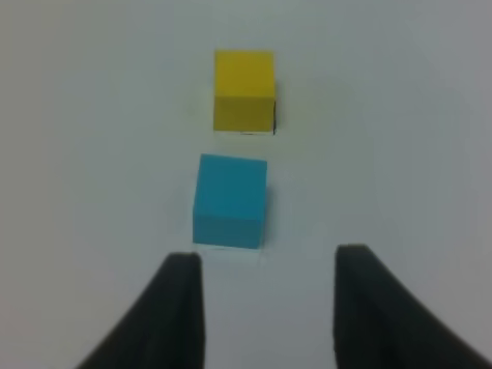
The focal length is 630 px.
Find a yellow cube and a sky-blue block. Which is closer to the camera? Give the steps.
Yellow cube: at (243, 73), depth ≈ 42.2 cm
Sky-blue block: at (230, 198), depth ≈ 36.6 cm
Compare the depths: 36.6 < 42.2
Answer: sky-blue block
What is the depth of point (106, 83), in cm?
45.6
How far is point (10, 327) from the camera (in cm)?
34.3
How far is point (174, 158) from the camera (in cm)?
42.1
